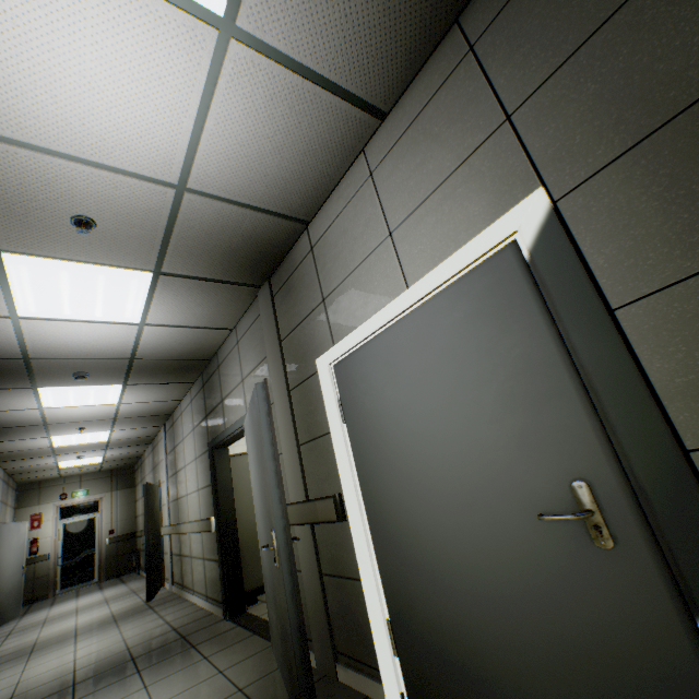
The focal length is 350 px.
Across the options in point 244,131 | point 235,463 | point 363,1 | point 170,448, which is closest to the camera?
point 363,1

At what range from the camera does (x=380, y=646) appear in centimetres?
211

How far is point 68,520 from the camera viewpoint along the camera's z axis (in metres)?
11.0

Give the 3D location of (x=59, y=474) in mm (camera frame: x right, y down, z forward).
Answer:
(-8828, 3807, 10641)

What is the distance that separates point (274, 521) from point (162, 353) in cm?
321

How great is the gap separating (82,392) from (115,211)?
3.95 metres

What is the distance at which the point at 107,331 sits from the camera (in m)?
3.75

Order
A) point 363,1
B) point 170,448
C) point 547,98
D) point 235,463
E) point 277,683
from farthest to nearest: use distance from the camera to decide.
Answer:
point 170,448 → point 235,463 → point 277,683 → point 363,1 → point 547,98

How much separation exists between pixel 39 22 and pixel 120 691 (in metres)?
4.71

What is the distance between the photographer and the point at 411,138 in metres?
2.03

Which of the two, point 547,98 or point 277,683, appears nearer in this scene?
point 547,98

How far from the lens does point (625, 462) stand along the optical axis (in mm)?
1196

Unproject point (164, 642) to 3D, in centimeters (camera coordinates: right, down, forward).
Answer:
(-214, 339, 404)

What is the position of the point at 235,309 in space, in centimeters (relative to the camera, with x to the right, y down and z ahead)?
(-128, -45, 393)

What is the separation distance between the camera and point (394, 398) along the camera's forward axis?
207 centimetres

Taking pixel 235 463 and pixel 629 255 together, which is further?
pixel 235 463

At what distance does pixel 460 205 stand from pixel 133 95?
5.69ft

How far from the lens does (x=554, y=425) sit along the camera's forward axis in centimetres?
137

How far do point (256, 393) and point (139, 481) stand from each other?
1141 cm

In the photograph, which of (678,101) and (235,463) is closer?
(678,101)

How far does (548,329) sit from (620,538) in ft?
2.51

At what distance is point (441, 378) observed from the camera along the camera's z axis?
180cm

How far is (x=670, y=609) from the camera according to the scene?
109cm
